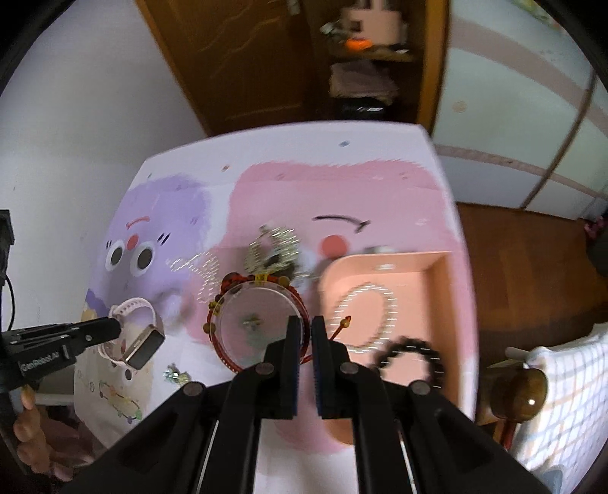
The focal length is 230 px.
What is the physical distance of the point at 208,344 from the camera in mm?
253

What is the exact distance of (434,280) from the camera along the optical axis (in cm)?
23.4

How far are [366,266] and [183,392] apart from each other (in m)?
0.21

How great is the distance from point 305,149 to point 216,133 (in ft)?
4.82

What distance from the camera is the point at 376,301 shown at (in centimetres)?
24.2

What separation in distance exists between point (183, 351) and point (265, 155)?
336 millimetres

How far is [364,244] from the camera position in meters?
0.28

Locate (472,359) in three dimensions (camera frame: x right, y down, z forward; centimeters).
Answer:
(18.8, 10.9, 19.4)

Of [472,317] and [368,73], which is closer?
[472,317]

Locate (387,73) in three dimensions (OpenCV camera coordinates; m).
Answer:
(0.390, -0.896, 0.782)

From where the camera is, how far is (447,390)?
0.575 ft

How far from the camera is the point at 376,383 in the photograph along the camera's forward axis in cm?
6.8

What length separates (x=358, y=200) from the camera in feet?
1.00

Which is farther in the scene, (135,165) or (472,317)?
(135,165)

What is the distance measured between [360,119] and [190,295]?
0.99 m

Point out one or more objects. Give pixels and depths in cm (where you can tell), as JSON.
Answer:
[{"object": "red bracelet", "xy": [258, 315]}, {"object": "table mat", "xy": [380, 190], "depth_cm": 30.7}, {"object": "pearl necklace", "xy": [367, 312]}, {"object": "dark bead bracelet", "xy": [410, 361]}, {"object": "gold hair comb", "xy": [274, 251], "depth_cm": 29.2}, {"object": "pink box", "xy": [437, 266], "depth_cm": 22.5}]

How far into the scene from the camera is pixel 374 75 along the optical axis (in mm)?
785
